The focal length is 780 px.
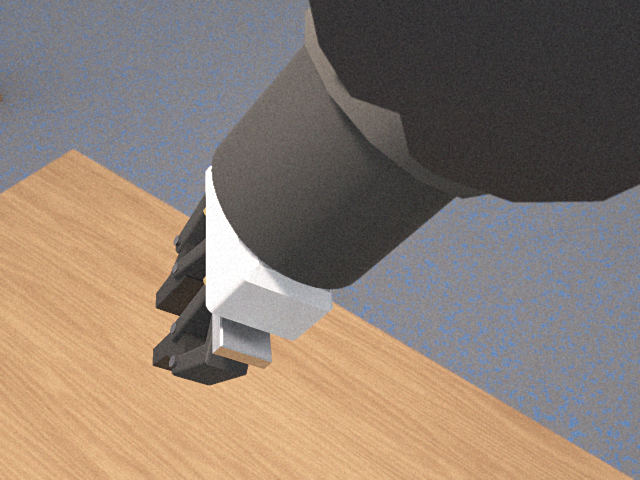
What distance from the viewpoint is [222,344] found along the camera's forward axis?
0.266 m

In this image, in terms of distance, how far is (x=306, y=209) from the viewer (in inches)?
9.35

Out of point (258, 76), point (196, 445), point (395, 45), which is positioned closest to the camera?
point (395, 45)

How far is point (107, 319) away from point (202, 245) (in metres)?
0.456

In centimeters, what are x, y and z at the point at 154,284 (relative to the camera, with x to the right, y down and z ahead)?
(-16.1, 4.3, 76.3)

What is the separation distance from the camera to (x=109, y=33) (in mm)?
2682

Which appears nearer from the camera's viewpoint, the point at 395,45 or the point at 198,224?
the point at 395,45

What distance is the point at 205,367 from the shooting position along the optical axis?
27.9 centimetres

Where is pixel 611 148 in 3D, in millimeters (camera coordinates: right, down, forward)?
(67, -21, 179)

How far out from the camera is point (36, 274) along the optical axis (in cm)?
77.6

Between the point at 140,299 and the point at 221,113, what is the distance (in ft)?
5.416

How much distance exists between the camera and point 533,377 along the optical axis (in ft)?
5.396

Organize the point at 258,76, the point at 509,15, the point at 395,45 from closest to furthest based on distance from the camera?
1. the point at 509,15
2. the point at 395,45
3. the point at 258,76

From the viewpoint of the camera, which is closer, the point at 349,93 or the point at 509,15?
the point at 509,15

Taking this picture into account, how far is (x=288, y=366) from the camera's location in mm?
691

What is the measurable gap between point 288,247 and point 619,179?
0.340 ft

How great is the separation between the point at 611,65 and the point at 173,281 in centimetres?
21.1

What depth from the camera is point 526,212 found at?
200.7 cm

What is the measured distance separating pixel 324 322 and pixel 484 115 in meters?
0.546

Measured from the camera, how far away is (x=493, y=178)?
20.3 cm

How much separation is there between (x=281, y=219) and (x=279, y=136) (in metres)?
0.026

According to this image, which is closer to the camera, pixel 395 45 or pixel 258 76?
pixel 395 45

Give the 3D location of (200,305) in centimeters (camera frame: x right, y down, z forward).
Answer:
(-4.5, 2.5, 29.3)
